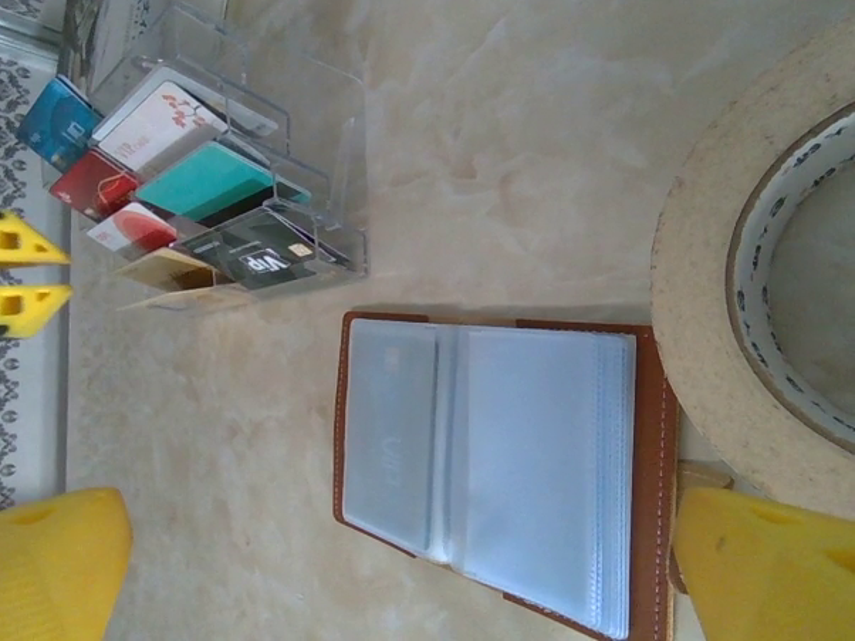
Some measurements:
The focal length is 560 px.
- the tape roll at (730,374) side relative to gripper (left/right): right
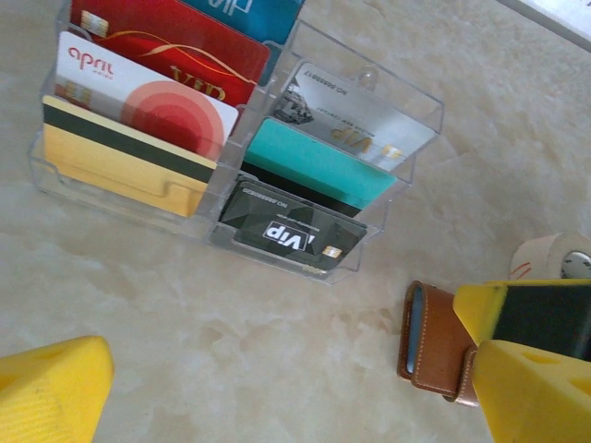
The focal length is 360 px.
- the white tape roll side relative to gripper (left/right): right
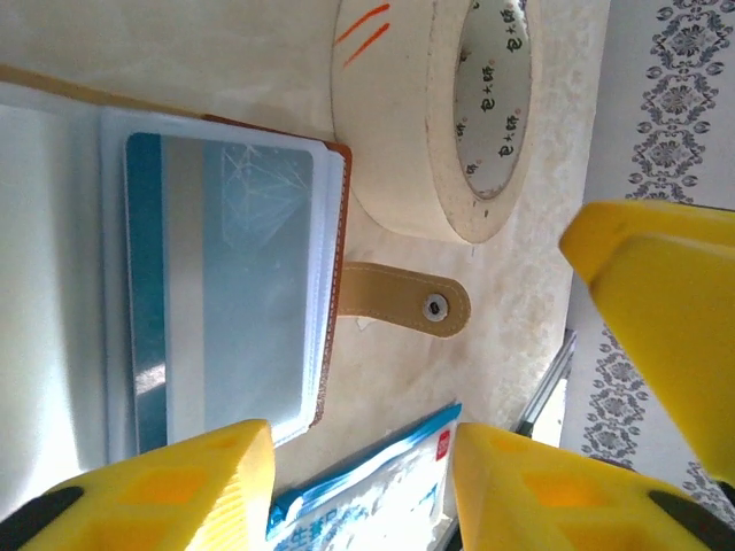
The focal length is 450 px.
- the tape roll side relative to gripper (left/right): right
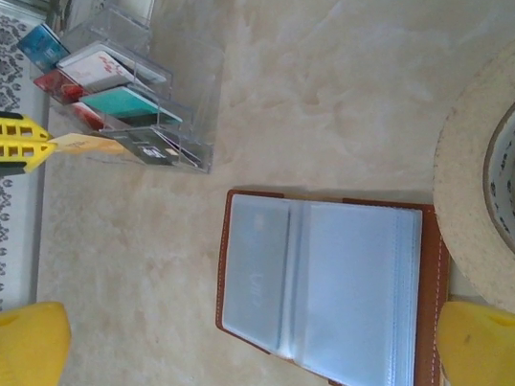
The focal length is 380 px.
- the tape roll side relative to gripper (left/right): right
